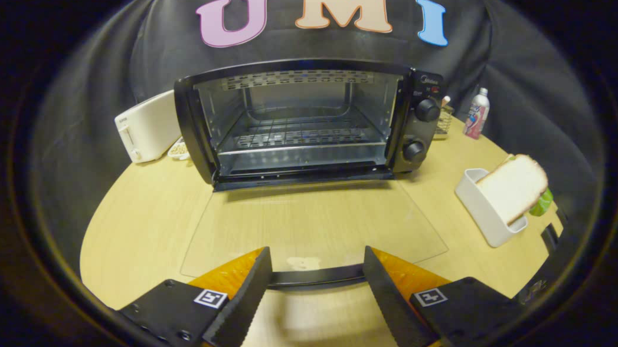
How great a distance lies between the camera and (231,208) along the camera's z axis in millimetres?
253

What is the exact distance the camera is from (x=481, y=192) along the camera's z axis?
0.197 m

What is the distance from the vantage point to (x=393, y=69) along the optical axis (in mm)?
180

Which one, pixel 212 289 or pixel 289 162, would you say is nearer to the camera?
pixel 212 289

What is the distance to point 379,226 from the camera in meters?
0.225

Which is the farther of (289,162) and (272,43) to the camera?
(272,43)

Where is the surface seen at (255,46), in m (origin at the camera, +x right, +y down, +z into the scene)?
(-0.193, -0.494, 0.503)

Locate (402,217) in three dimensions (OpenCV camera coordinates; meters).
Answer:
(0.127, 0.069, 0.235)

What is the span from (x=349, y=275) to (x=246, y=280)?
102 millimetres

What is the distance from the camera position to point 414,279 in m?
0.082

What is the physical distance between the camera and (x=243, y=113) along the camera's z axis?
0.378 m

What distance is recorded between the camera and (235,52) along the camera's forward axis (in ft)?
1.672

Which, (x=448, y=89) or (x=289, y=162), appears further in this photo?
(x=448, y=89)

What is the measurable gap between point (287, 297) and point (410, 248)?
15.4 cm

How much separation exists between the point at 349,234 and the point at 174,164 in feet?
1.284

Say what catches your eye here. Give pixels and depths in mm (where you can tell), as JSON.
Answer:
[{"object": "wire rack", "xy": [300, 132]}, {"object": "wire basket", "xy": [444, 120]}, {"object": "white toaster", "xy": [144, 126]}, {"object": "bottle", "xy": [476, 113], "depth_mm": 412}, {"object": "white holder", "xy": [486, 214]}, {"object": "black toaster oven", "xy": [412, 126], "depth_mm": 231}]

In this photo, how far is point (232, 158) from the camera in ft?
0.901

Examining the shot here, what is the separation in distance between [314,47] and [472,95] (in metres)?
0.812
